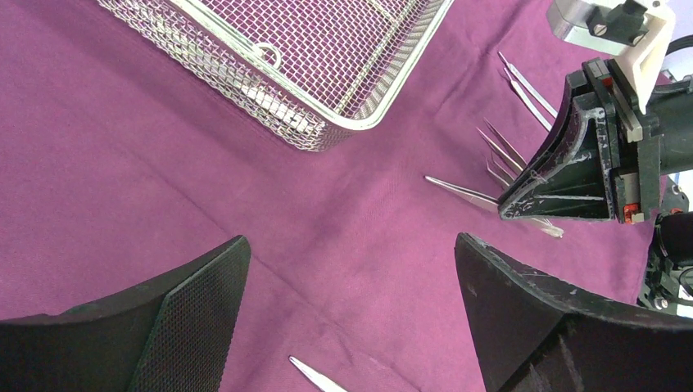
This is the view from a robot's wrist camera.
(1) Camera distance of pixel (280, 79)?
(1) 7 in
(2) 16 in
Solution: (1) 7 in
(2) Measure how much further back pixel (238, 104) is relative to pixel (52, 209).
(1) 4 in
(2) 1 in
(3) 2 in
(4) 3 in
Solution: (3) 2 in
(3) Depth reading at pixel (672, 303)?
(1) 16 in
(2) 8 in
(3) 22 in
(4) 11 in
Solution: (1) 16 in
